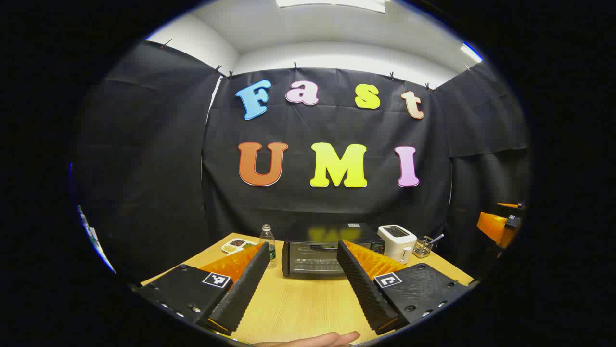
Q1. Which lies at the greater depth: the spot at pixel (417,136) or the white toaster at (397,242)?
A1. Of the spot at pixel (417,136) and the white toaster at (397,242), the camera is farther from the spot at pixel (417,136).

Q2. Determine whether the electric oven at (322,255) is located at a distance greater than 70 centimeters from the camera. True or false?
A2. False

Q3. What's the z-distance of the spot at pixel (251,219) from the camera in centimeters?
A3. The camera sees the spot at pixel (251,219) at a depth of 85.7 centimeters.

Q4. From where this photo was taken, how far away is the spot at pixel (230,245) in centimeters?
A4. From the viewpoint of this photo, the spot at pixel (230,245) is 60.4 centimeters away.

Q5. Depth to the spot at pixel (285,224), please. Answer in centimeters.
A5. The z-distance from the camera to the spot at pixel (285,224) is 86.6 centimeters.

